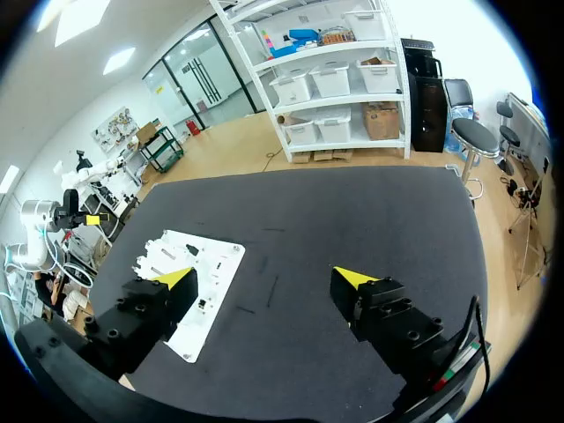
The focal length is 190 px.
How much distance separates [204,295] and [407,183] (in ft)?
1.521

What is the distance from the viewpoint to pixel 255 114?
118.39 inches

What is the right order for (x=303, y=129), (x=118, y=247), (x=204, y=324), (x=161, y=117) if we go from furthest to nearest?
(x=161, y=117) → (x=303, y=129) → (x=118, y=247) → (x=204, y=324)

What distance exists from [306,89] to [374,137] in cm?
63.7

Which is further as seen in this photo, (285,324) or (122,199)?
(122,199)

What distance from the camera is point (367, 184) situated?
1.151ft

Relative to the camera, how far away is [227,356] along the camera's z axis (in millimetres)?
223

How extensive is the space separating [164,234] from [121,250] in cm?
32.7

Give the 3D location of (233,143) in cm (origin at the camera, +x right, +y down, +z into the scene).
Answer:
(-54.1, -88.1, 248.4)

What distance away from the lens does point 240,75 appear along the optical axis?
2558mm

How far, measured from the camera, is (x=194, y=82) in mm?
2826

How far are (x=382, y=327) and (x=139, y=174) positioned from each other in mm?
4207

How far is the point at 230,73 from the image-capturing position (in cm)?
258.3

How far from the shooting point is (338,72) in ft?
3.103

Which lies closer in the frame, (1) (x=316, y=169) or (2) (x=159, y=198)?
(1) (x=316, y=169)

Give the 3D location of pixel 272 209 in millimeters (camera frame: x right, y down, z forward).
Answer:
(2, 7, 408)

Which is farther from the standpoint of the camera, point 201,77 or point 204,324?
point 201,77

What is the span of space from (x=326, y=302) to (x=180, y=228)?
436mm

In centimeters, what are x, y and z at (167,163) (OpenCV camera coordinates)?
(-189.4, -77.6, 297.6)

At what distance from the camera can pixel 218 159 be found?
228.5 cm

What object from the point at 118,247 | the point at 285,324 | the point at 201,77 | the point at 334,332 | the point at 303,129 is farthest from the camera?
the point at 201,77

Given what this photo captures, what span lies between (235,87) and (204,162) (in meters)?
1.569

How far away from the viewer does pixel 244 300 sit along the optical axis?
0.943ft
